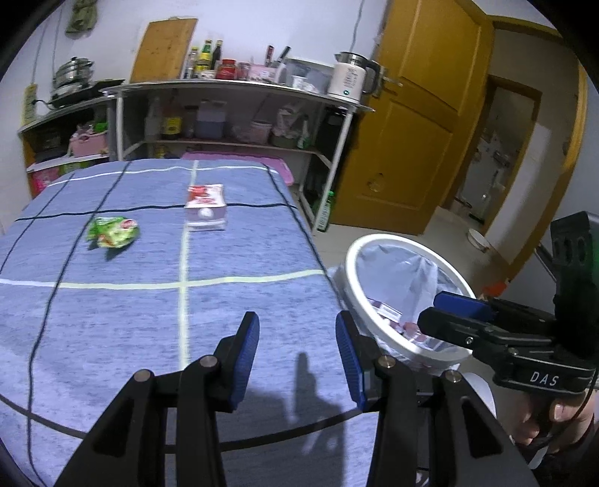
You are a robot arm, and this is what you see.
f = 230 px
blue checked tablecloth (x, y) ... <150, 300>
